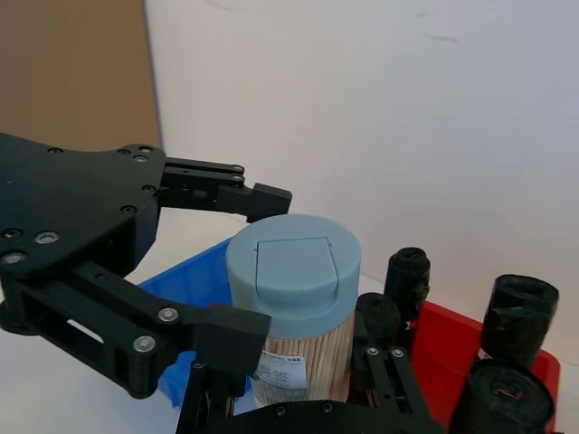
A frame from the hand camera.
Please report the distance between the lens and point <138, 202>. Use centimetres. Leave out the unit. 12.5
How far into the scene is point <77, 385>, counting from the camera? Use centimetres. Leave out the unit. 38.8
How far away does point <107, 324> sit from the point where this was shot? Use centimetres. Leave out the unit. 9.2
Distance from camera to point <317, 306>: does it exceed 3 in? Yes.
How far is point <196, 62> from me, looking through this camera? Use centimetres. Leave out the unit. 65.2
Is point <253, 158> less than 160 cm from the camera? Yes.
